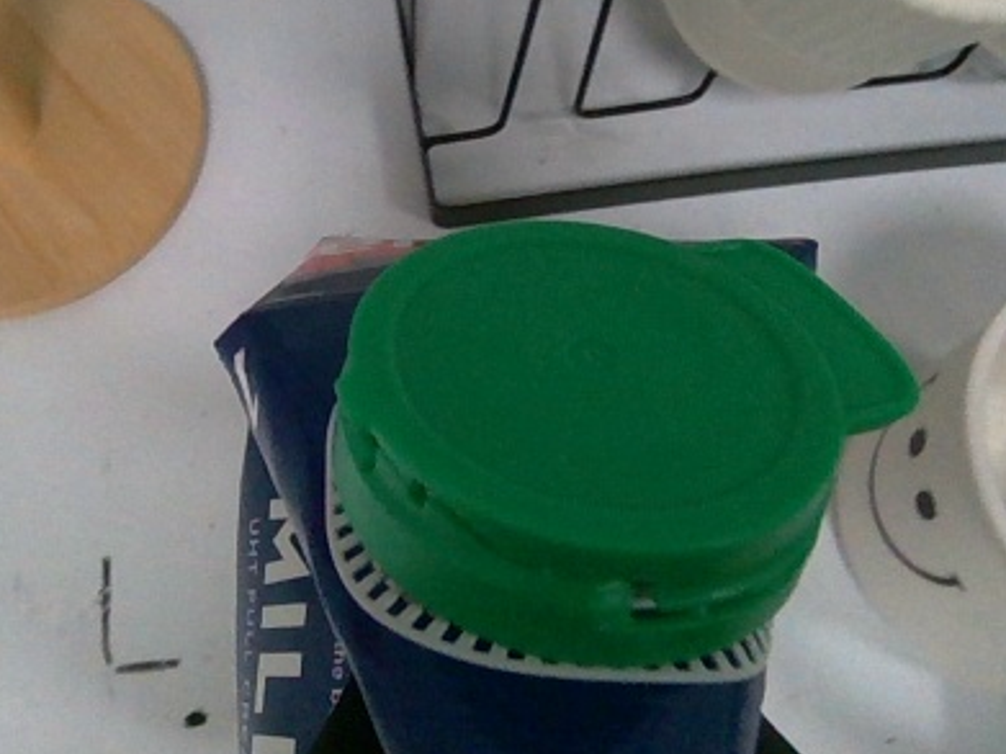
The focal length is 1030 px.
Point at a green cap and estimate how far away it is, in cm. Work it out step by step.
Pixel: (595, 420)
Endpoints: (337, 418), (833, 471)
Apparent span = √((833 - 337)² + (471 - 418)²) = 499 px
True span ≈ 3.0 cm
Distance = focal length × true span / apparent span = 1030 × 3.0 / 499 = 6.2 cm
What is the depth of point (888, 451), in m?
0.253
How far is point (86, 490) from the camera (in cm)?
29.0
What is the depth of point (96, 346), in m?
0.308
